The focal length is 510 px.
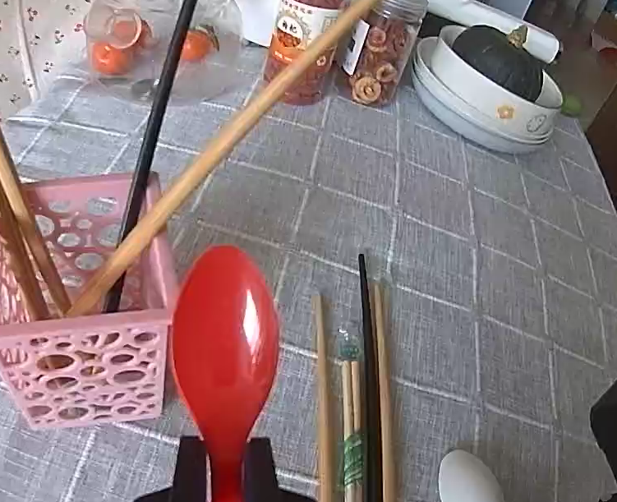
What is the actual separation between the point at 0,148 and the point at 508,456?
0.317 m

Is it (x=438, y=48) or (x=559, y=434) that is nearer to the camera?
(x=559, y=434)

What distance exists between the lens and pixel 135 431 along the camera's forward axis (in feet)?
0.750

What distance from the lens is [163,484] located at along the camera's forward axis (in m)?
0.217

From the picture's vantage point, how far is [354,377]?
11.01 inches

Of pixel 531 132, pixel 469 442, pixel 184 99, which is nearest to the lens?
pixel 469 442

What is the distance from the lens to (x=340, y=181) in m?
0.398

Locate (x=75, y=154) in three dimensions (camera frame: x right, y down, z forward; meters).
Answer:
(-0.169, -0.077, 0.345)

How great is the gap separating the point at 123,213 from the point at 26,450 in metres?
0.126

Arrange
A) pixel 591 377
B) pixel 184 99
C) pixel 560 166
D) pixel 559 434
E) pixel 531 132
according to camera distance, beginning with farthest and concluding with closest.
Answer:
pixel 560 166, pixel 531 132, pixel 184 99, pixel 591 377, pixel 559 434

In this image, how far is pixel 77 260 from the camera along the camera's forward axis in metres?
0.224

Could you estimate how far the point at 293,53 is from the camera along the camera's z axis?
1.369 feet

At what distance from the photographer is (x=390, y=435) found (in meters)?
0.263

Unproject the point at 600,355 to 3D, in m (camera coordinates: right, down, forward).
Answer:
(0.248, 0.075, 0.367)

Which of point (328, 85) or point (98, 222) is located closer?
point (98, 222)

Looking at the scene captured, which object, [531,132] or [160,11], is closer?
[160,11]

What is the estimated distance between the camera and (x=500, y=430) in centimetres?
29.1

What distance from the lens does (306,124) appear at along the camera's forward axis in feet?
1.431

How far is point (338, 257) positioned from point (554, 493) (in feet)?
0.712

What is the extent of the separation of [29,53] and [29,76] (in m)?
0.029

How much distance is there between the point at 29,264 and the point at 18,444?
0.094 meters

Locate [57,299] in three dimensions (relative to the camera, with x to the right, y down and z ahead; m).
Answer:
(-0.109, 0.019, 0.202)

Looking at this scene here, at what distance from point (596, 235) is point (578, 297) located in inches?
4.45
